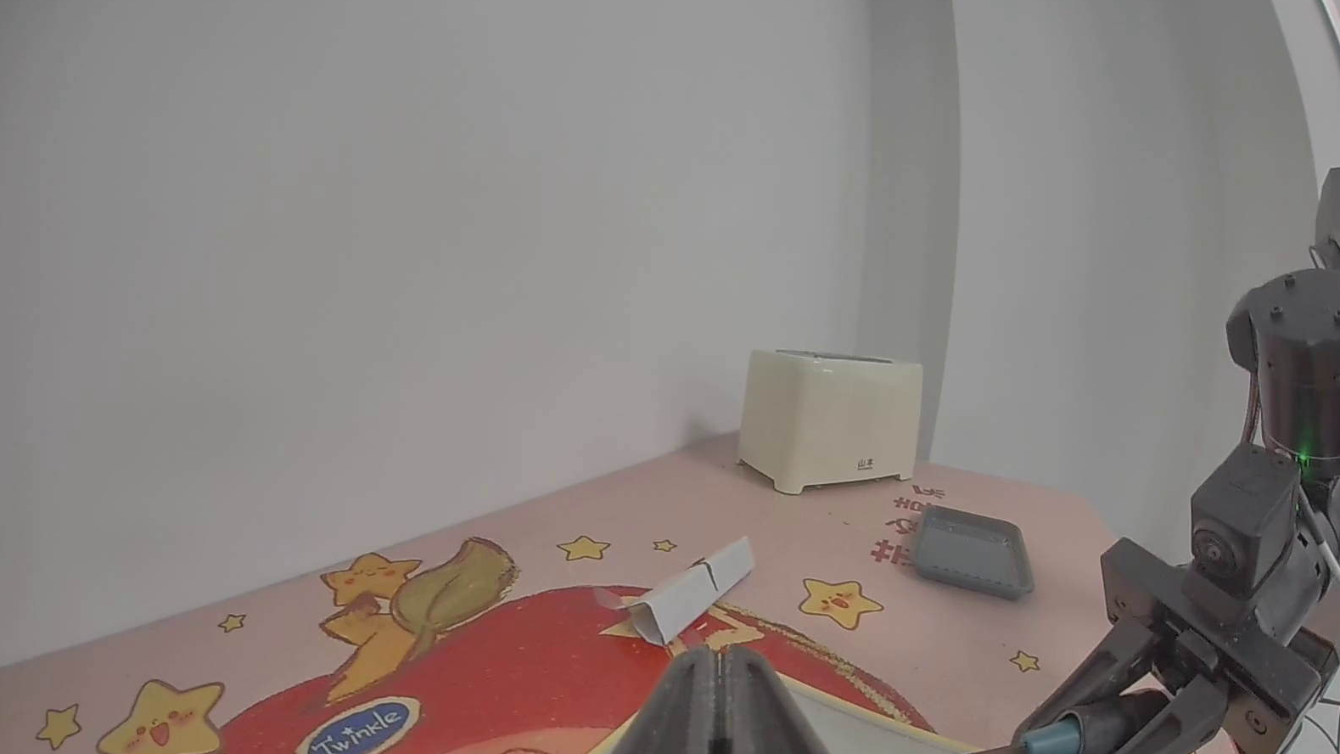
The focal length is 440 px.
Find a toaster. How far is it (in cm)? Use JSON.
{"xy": [826, 418], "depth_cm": 47.0}
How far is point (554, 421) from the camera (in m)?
0.418
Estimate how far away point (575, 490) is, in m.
0.440
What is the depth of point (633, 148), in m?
0.435
